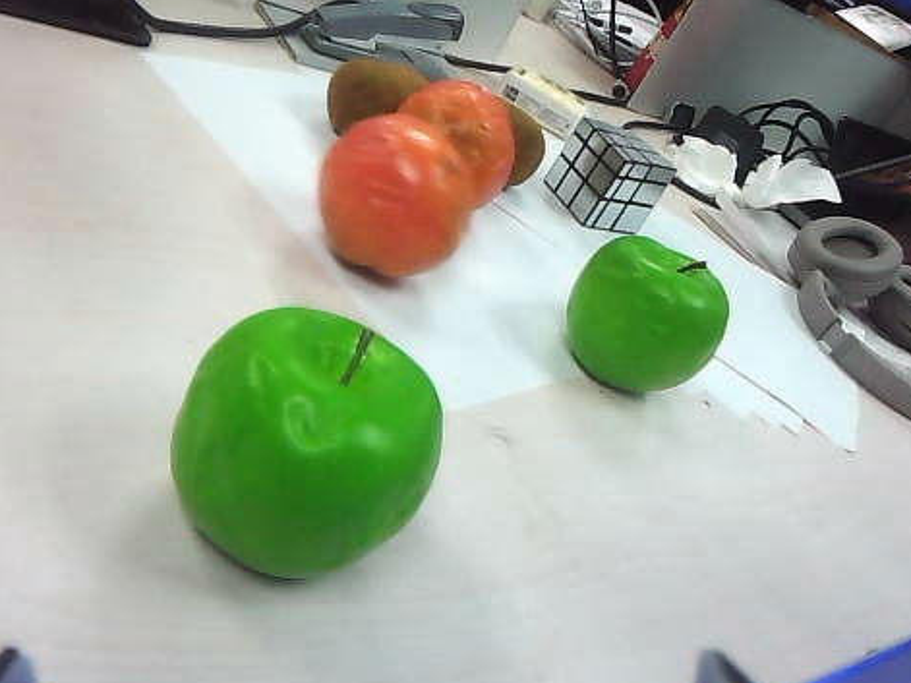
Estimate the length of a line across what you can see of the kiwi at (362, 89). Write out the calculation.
Real size ≈ 5.8 cm
Endpoints: (327, 105), (412, 68)
Size in the image = √((412 − 327)² + (105 − 68)²) = 93 px
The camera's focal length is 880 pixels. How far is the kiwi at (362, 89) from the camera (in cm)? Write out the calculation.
Distance = focal length × real size ÷ size in the image = 880 × 5.8 ÷ 93 = 54.9 cm
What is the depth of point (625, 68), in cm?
109.5
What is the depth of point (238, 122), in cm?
50.1
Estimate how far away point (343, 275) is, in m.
0.427
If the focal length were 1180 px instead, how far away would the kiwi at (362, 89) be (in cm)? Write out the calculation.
Distance = focal length × real size ÷ size in the image = 1180 × 5.8 ÷ 93 = 73.6 cm
